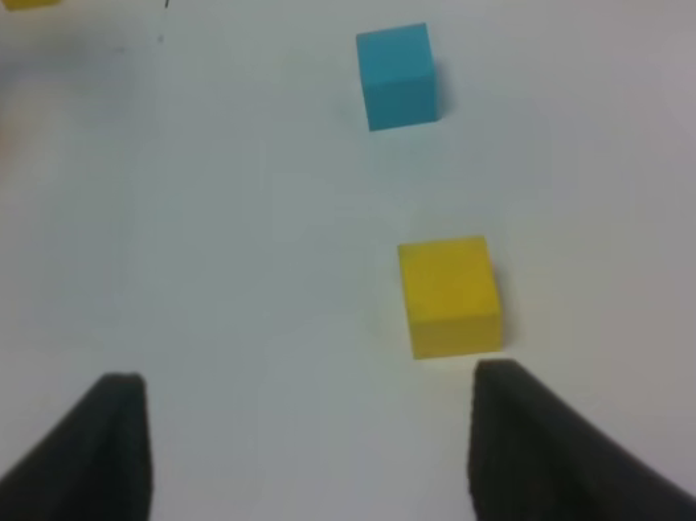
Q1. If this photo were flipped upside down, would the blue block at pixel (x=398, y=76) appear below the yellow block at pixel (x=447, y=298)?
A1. yes

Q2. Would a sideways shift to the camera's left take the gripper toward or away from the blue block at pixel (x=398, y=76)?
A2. away from

